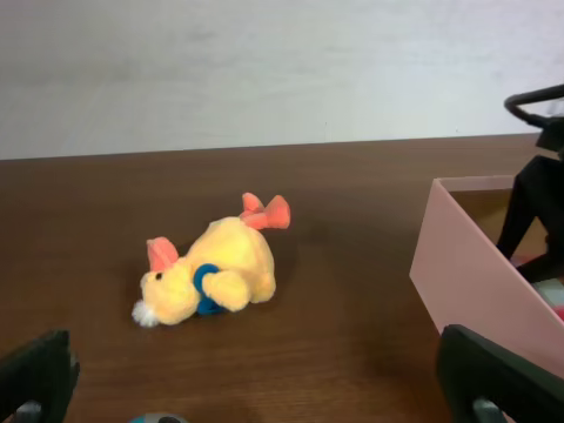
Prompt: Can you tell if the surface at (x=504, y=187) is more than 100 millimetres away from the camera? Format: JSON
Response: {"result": true}

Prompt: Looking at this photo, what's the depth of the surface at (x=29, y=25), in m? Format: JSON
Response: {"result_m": 0.504}

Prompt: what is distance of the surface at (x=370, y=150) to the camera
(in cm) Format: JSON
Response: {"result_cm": 61.1}

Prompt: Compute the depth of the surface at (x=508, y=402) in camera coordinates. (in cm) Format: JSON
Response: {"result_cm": 7.2}

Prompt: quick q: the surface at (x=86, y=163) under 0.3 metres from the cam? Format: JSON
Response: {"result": false}

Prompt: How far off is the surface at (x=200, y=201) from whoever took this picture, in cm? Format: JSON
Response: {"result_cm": 48.2}

